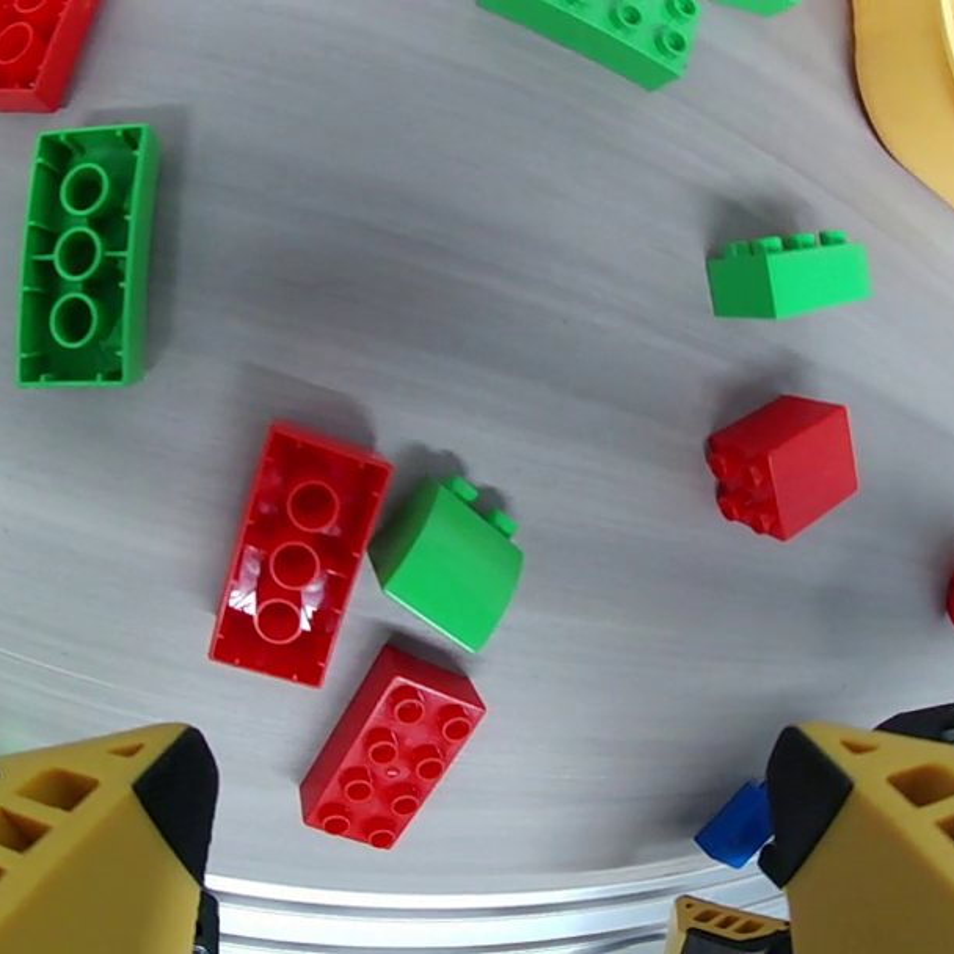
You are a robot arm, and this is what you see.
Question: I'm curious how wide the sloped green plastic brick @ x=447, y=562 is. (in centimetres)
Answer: My estimate is 3.8 centimetres.

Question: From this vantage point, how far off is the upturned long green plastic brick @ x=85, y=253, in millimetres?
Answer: The upturned long green plastic brick @ x=85, y=253 sits about 137 millimetres away.

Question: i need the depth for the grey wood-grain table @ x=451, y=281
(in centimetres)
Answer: It's 17.9 centimetres away.

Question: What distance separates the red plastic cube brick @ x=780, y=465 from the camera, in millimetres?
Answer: 186 millimetres from the camera.

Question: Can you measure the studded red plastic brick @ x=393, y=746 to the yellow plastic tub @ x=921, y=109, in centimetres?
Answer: They're about 28.3 centimetres apart.

